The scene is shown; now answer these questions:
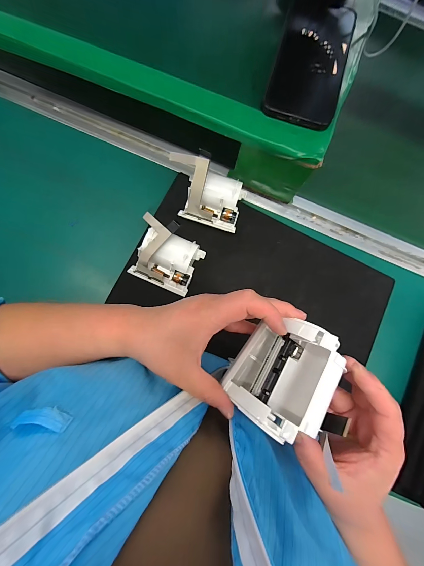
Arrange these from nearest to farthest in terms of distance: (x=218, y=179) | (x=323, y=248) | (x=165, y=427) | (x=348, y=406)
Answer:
(x=165, y=427), (x=348, y=406), (x=218, y=179), (x=323, y=248)

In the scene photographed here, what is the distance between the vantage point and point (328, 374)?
0.192m

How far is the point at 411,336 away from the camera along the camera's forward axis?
37.6cm

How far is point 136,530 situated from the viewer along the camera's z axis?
140mm

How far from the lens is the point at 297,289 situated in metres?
0.364

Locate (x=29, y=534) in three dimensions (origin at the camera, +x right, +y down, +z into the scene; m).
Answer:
(-0.087, 0.120, 0.122)

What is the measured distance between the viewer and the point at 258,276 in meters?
0.357

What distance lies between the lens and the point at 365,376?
19.3cm

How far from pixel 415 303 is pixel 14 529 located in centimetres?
47.7

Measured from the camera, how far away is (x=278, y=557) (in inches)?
6.40

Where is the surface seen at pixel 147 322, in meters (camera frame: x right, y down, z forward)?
(-0.056, 0.034, 0.224)

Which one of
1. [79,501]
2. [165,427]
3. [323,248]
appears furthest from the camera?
[323,248]

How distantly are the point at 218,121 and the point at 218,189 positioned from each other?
0.074 m

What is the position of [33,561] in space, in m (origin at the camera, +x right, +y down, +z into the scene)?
(-0.081, 0.127, 0.117)

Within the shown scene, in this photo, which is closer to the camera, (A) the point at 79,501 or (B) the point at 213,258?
(A) the point at 79,501

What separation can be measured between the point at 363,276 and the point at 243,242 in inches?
7.12

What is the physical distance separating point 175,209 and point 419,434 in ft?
1.409

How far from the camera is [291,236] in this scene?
0.368 meters

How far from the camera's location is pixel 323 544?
0.586 ft

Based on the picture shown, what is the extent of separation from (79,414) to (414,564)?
1.980m

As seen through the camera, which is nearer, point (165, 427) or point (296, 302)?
point (165, 427)

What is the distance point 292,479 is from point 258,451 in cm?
3.3

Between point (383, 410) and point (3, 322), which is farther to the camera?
point (3, 322)
